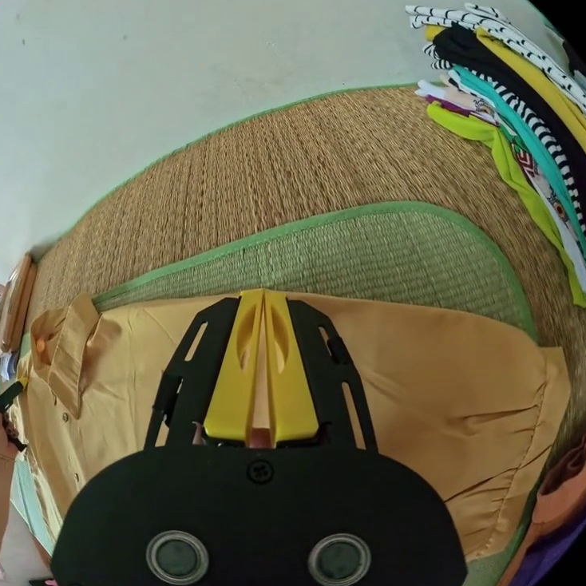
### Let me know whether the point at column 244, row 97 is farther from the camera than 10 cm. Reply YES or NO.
YES.

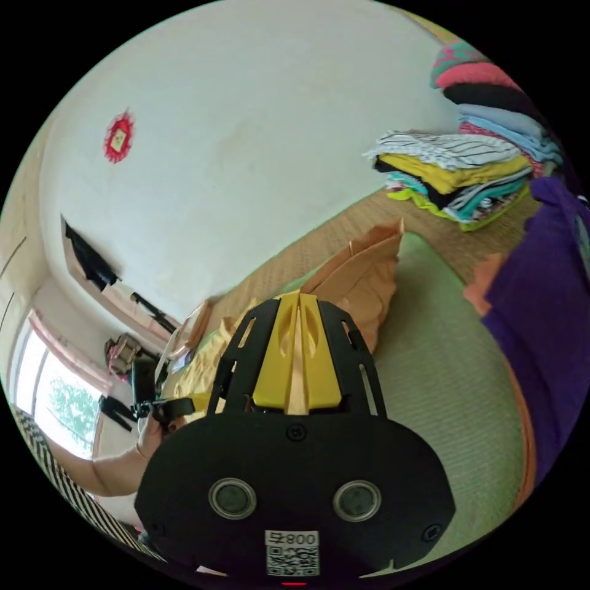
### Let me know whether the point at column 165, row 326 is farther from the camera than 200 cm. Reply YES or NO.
NO.

